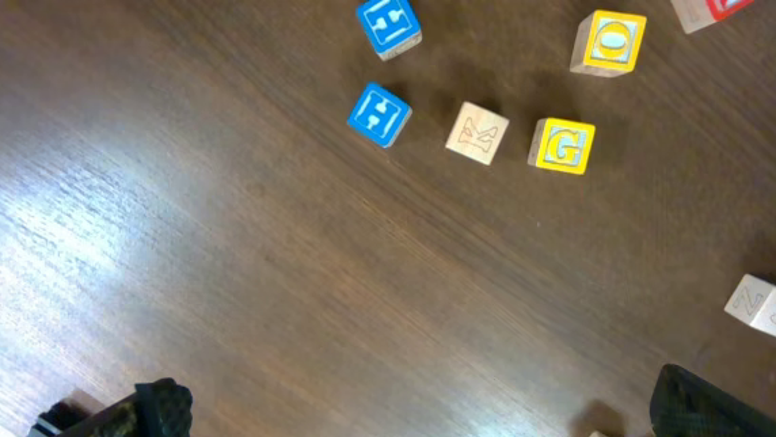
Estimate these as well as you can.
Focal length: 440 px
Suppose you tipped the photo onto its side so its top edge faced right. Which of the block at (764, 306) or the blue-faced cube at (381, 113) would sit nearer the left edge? the block
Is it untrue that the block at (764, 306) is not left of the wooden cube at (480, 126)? no
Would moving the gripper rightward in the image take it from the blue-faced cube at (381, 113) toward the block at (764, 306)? yes
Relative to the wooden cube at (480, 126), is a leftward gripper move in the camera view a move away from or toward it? away from
